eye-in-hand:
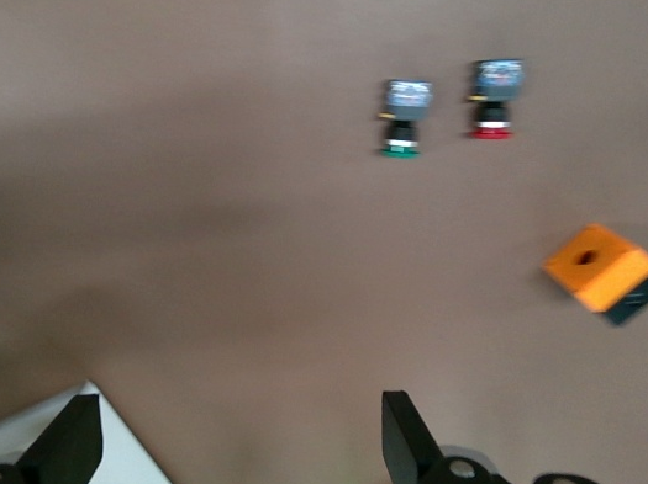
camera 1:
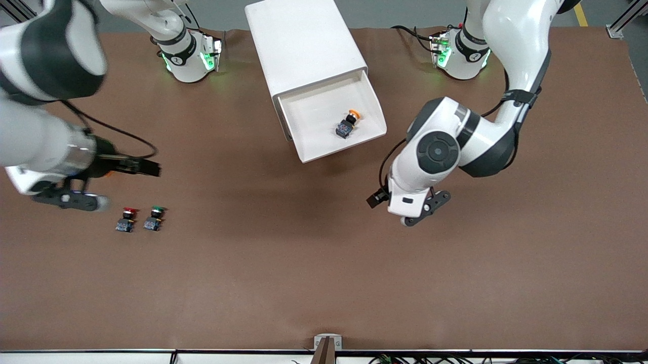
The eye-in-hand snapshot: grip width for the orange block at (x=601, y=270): 7.6 cm
